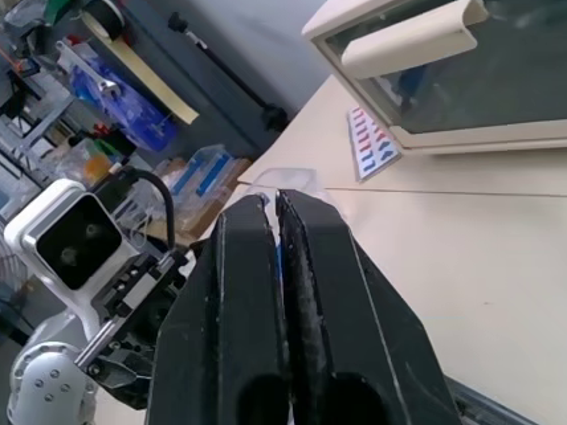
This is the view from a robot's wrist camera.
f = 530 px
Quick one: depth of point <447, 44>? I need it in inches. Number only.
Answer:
13.2
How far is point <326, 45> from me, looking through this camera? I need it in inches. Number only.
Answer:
19.2
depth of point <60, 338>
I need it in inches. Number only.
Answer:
13.3
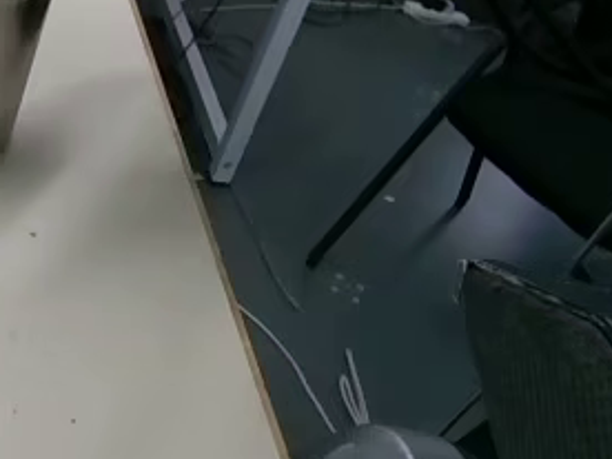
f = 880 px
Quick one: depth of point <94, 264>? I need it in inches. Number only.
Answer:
13.0
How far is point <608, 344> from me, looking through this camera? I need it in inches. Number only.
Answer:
3.2
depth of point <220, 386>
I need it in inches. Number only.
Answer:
12.0
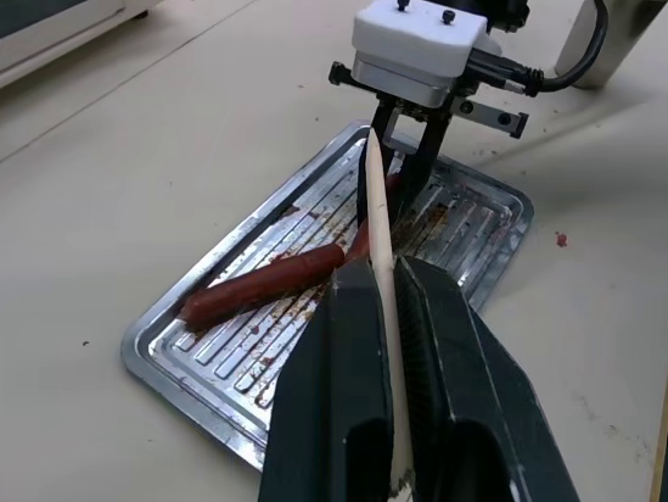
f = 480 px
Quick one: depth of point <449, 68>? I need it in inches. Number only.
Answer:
7.7
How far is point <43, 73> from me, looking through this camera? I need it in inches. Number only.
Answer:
13.9
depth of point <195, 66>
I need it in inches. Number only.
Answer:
14.6
